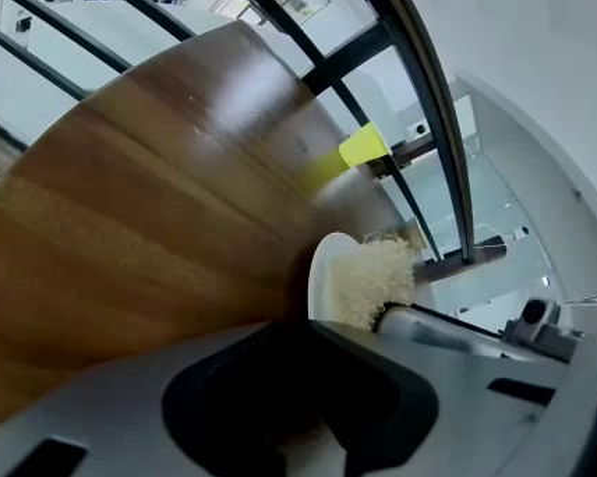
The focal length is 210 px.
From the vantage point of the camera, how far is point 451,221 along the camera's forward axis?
358.7 cm

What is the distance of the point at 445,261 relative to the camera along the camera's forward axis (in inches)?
56.92

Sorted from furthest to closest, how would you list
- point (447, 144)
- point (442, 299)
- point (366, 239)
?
point (442, 299), point (447, 144), point (366, 239)

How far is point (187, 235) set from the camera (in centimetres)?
9.5

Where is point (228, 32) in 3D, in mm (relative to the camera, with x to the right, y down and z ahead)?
(-92, -270, 198)

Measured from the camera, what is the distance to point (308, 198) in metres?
0.20

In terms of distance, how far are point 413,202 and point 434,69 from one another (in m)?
0.56

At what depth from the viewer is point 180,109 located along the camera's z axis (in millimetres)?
110

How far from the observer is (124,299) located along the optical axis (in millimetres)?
65

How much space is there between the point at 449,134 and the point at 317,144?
0.52 meters

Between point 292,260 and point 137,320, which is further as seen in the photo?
point 292,260

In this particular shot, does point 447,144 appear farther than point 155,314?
Yes

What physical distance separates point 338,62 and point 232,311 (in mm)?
530

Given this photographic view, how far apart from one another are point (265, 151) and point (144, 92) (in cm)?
10.3

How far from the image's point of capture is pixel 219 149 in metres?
0.13

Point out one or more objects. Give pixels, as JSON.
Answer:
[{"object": "plate", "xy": [325, 282]}]

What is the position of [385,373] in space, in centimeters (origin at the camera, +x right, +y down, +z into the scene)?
(2.7, 4.3, 5.9)

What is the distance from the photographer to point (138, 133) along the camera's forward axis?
0.277 feet
